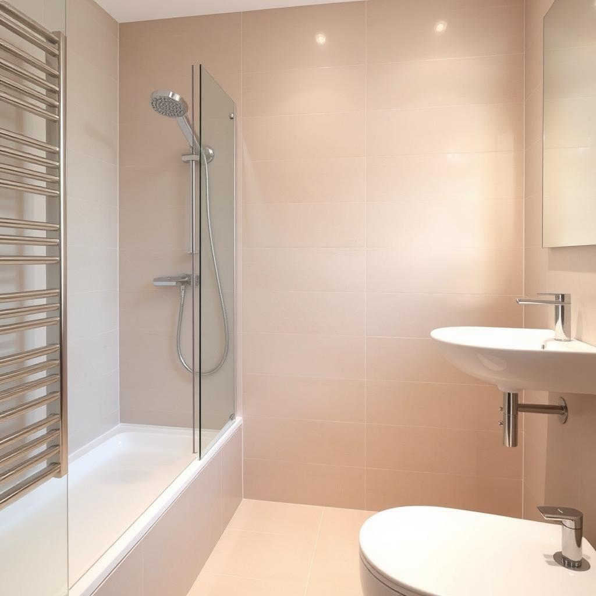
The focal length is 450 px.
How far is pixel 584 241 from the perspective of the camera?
1.33 metres

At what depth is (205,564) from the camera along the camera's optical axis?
5.74ft

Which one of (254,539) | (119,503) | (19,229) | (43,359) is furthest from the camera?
(254,539)

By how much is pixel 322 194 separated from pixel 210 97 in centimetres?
64

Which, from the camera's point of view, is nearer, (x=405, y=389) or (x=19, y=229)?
(x=19, y=229)

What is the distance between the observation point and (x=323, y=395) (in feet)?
7.04

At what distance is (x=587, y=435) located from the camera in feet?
4.34

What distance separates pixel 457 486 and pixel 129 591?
145cm

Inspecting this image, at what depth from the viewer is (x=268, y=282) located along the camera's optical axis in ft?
7.10

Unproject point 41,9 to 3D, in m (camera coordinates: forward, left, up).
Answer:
(0.95, 0.54, 0.61)

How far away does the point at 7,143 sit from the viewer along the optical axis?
943 mm

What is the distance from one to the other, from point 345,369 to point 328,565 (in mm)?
801

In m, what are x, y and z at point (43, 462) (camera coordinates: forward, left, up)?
(1.07, 0.60, -0.39)

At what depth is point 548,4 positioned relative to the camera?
166 cm

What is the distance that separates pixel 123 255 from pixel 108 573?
4.54ft

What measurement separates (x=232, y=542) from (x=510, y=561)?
1188mm

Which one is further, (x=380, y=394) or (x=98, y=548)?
(x=380, y=394)

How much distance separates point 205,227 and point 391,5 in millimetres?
1303

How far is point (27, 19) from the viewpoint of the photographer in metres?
0.92

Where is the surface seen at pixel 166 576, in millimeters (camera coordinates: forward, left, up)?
(1428, 417, -884)

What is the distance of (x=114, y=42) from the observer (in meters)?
2.20

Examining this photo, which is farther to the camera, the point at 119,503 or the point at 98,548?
the point at 119,503

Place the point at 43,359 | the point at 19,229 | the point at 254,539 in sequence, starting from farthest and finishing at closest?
the point at 254,539 → the point at 43,359 → the point at 19,229
